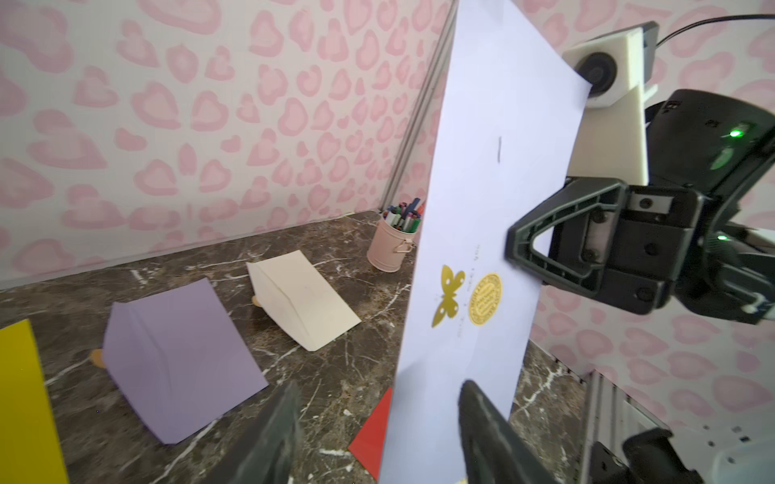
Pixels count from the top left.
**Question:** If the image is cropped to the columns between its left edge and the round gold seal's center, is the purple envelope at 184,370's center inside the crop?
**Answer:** yes

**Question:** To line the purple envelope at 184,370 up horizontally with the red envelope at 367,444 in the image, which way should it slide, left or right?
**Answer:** right

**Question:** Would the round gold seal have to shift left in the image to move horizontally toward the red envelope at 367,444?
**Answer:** yes

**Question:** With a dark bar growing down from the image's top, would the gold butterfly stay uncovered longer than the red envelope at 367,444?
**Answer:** no

